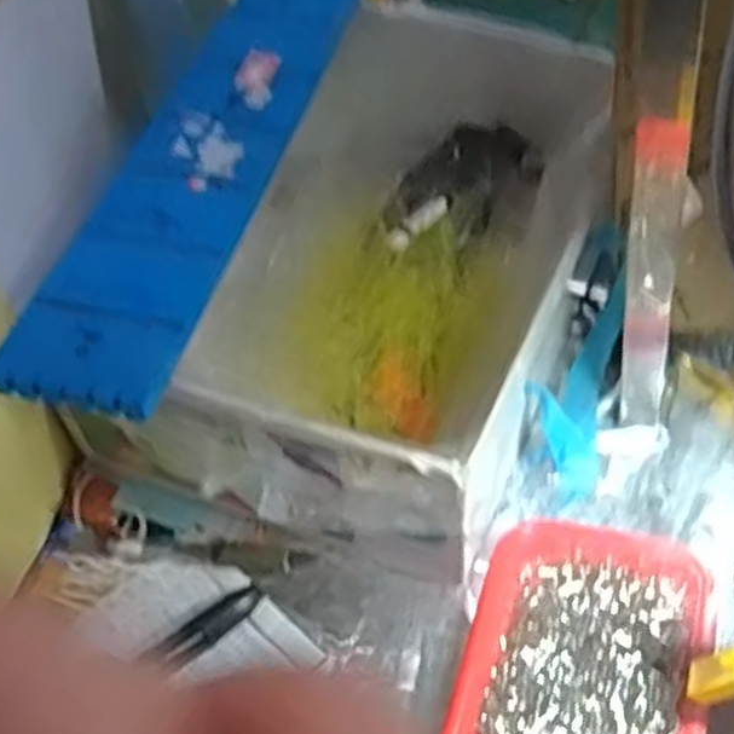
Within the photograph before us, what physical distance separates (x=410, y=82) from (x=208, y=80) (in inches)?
4.75

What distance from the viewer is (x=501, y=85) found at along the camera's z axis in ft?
1.921

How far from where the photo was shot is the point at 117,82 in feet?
2.025

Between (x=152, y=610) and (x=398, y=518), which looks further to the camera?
(x=152, y=610)

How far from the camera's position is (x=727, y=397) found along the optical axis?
0.514m

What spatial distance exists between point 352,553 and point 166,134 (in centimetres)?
22.4

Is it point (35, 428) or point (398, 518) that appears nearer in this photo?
point (398, 518)

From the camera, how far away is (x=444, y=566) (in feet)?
1.522

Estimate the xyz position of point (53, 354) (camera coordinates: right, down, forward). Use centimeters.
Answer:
(-12.4, -0.2, 40.2)

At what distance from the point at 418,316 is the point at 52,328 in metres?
0.172

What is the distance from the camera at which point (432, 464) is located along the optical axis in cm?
37.6

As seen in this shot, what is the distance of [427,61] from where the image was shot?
573mm

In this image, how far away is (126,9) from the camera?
2.007ft

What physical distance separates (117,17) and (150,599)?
345 millimetres

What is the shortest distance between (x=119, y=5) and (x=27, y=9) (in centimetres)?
16.3

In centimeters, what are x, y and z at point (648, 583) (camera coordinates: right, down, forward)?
(13.5, 10.4, 43.1)

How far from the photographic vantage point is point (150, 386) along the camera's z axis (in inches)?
15.85

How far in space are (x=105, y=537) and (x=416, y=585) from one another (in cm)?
16.6

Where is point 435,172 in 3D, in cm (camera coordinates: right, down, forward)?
(4.2, -10.7, 55.4)

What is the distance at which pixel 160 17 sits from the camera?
0.608 metres
